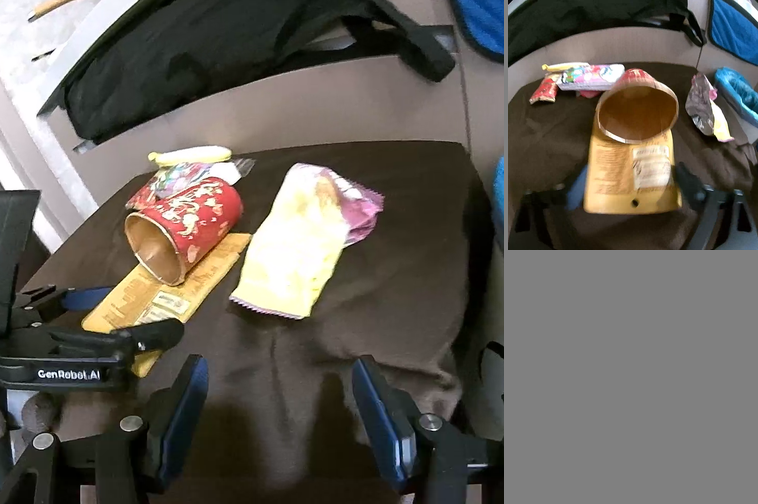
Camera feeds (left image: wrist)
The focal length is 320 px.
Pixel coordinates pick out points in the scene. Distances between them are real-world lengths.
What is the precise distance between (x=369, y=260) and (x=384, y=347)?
0.218 feet

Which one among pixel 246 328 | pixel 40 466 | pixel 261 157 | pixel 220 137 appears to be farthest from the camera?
pixel 220 137

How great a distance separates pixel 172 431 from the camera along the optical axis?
70 mm

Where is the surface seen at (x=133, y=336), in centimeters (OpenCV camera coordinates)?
(-7.1, 4.9, 17.5)

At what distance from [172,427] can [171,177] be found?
0.321 m

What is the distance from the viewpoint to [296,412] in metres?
0.136

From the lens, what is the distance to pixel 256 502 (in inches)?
4.23

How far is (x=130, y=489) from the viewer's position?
0.048 meters

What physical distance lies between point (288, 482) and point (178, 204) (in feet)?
0.631

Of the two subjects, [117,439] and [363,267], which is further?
[363,267]

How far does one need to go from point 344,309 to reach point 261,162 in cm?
26.8

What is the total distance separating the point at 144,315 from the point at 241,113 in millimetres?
308

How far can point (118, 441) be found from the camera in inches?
2.46

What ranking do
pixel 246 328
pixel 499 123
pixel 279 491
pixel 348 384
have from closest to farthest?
pixel 279 491 < pixel 348 384 < pixel 246 328 < pixel 499 123

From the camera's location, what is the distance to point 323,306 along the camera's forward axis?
0.181 metres

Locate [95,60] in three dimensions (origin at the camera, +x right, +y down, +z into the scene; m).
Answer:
(-0.292, -0.356, 0.451)

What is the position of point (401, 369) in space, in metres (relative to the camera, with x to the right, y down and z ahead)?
(0.071, 0.056, 0.132)

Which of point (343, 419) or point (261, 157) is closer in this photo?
point (343, 419)

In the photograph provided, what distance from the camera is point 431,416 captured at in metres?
0.067

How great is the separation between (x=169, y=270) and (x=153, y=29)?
14.06 inches

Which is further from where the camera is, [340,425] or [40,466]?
[340,425]

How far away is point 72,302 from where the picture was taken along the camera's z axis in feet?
0.746

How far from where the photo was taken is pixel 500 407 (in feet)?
0.618
